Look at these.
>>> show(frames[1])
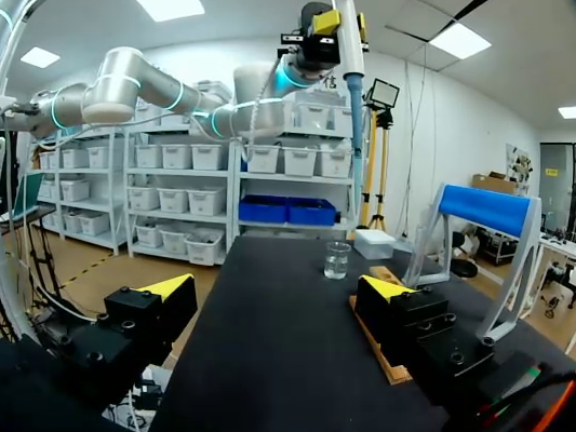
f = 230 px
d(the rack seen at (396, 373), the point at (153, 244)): 7.9 feet
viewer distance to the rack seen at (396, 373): 0.8 feet
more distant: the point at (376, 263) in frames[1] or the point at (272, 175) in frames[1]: the point at (272, 175) in frames[1]
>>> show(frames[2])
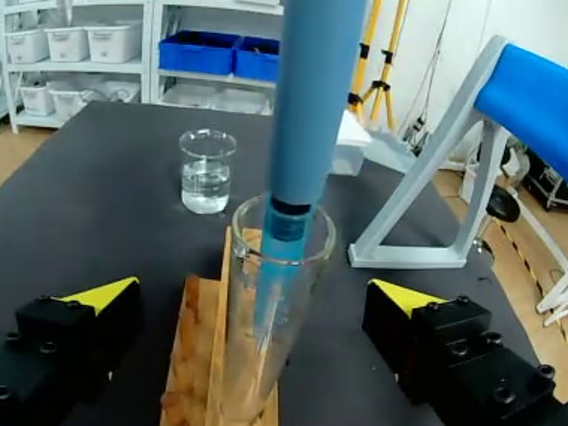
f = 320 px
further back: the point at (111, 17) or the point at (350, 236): the point at (111, 17)
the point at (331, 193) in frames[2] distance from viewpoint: 1.5 feet
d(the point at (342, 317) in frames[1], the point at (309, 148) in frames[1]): 5.8 feet
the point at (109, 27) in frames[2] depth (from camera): 4.4 feet
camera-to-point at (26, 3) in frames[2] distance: 3.8 feet
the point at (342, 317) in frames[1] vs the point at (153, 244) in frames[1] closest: the point at (342, 317) in frames[1]
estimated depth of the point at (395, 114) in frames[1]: 7.8 feet
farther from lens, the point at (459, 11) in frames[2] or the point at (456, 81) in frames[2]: the point at (456, 81) in frames[2]
